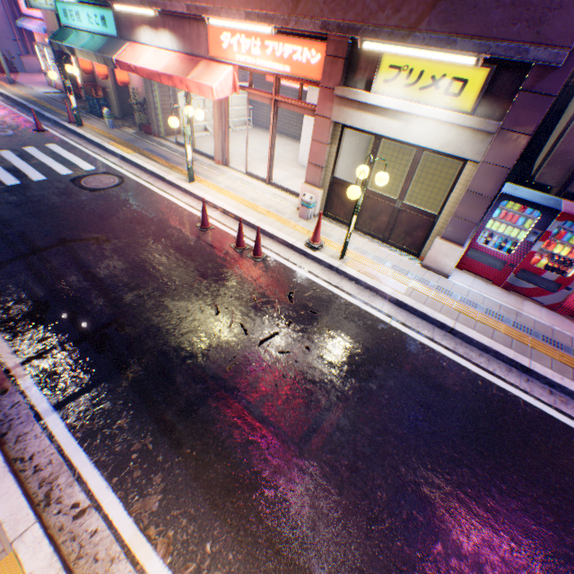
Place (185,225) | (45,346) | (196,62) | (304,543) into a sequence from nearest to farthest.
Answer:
(304,543), (45,346), (185,225), (196,62)

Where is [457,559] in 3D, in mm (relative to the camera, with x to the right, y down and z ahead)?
(1956, 3116, 3285)

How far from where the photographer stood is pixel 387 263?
24.1ft

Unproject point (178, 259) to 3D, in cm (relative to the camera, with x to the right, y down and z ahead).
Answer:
(-256, -65, 679)

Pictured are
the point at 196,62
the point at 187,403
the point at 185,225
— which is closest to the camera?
the point at 187,403

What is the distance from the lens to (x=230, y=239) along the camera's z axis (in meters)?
7.68

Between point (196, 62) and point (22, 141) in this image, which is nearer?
point (196, 62)

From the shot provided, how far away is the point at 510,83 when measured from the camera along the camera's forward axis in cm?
507

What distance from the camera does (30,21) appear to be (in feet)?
58.7

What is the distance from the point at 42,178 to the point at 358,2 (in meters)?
9.96

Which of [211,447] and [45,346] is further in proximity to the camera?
[45,346]

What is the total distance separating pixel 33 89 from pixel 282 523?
80.5ft

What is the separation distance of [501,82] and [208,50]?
25.3 feet

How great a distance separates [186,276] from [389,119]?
5.64 m

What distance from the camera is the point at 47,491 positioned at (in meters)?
3.29

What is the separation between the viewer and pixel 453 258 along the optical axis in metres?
6.83

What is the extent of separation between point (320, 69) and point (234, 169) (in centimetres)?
501

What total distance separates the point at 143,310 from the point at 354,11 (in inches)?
261

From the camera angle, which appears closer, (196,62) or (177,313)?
(177,313)

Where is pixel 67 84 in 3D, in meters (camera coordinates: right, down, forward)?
(-8.83, -8.15, 11.56)

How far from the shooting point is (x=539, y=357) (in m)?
5.51

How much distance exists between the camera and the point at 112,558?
116 inches

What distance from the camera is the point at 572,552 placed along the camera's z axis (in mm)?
3457
